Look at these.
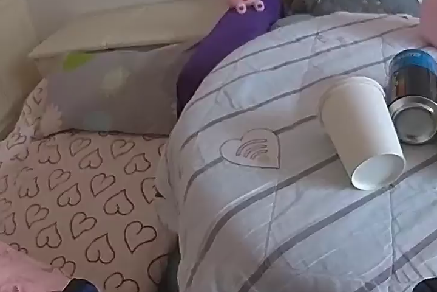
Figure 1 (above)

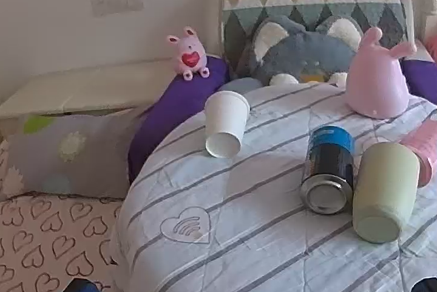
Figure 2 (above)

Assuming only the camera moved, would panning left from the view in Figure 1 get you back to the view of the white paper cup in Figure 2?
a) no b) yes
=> a
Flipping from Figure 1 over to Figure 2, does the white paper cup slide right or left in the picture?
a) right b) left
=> b
